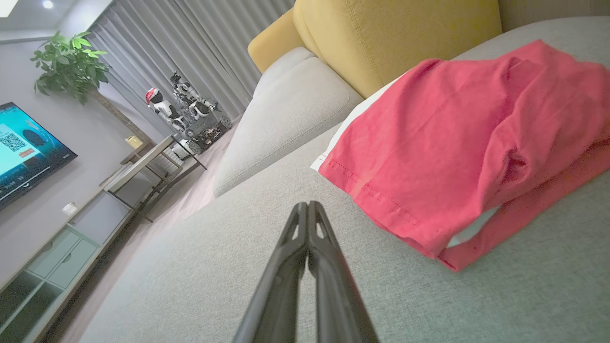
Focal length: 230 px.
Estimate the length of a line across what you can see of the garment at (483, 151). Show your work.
Real span ≈ 16.3 cm
Endpoints: (422, 62), (531, 220)
Span in pixels = √((531 - 422)² + (220 - 62)²) = 192 px
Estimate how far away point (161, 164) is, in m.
3.106
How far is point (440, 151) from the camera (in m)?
0.171
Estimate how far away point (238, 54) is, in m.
3.385
